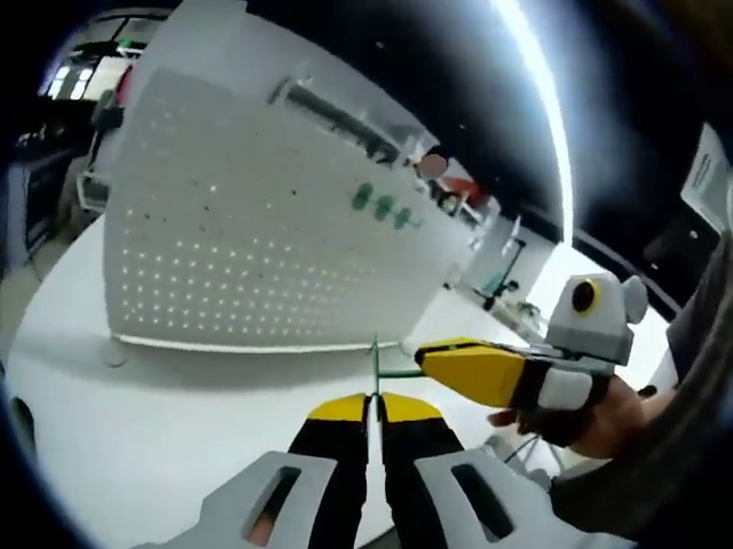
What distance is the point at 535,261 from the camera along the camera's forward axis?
4332 mm

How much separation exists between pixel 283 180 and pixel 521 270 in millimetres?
5392

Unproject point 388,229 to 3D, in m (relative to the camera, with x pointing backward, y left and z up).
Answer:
(-0.428, -0.034, 0.090)

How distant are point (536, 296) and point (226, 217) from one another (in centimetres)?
533.1

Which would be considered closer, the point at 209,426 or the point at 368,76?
the point at 209,426

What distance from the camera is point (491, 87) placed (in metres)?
1.72

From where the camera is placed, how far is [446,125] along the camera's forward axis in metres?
2.83

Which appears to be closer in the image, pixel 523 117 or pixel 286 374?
pixel 286 374

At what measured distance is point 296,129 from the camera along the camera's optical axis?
0.812 feet

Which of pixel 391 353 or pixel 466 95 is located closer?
pixel 391 353

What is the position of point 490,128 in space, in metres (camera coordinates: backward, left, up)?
(-2.433, -1.571, 1.967)

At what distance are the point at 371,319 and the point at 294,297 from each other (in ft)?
0.69

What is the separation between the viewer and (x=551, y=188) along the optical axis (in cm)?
283.6

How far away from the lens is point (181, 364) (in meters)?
0.27

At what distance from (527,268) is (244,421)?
547.7 centimetres

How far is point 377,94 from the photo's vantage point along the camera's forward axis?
2.47m

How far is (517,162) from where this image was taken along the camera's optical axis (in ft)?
9.26

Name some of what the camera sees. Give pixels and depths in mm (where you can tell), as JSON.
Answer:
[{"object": "hook assembly", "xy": [375, 364]}, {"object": "white perforated mounting plate", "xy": [252, 246], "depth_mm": 299}, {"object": "white table", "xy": [138, 423]}]
